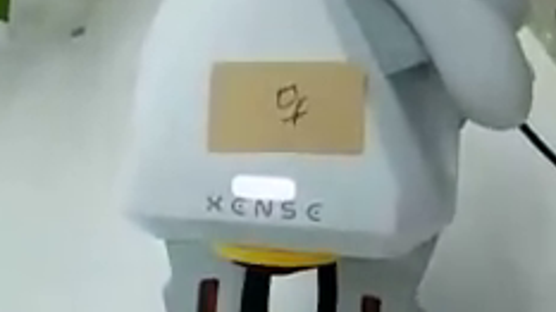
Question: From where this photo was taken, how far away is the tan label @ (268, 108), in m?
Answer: 0.081 metres

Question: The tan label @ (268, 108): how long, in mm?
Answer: 25 millimetres

